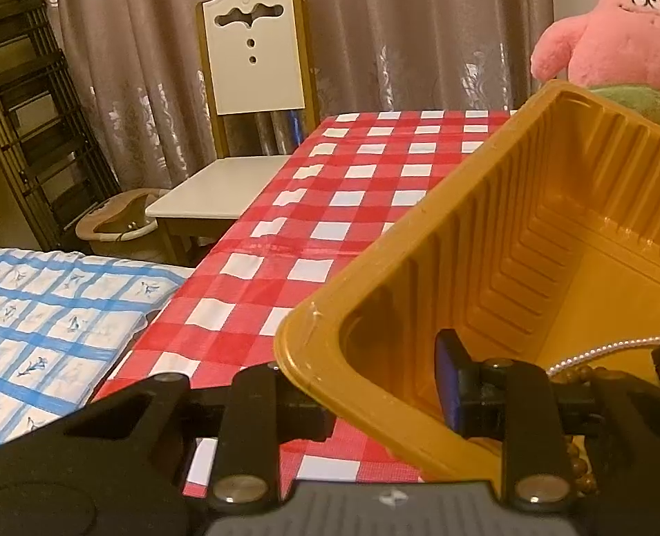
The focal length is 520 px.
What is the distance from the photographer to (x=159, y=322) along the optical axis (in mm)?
338

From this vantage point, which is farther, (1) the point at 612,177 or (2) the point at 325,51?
(2) the point at 325,51

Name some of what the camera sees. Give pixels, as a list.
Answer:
- gold tray [544, 164]

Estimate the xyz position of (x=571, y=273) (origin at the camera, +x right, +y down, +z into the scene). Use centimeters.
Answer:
(12.8, 0.5, 25.4)

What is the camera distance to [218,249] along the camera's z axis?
0.409m

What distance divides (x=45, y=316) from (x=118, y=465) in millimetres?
966

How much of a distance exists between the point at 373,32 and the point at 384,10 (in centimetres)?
7.2

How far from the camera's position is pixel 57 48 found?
69.28 inches

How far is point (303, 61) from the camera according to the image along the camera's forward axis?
1.380 meters

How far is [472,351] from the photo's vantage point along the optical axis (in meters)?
0.211

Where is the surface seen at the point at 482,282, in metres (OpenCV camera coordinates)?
(0.069, 0.007, 0.227)

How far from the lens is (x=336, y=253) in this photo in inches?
14.97

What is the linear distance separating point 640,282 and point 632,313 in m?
0.030

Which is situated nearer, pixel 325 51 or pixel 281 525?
pixel 281 525

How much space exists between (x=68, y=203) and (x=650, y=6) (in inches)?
80.10

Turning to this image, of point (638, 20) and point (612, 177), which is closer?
point (612, 177)

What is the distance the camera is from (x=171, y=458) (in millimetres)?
80

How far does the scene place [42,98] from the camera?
5.804ft
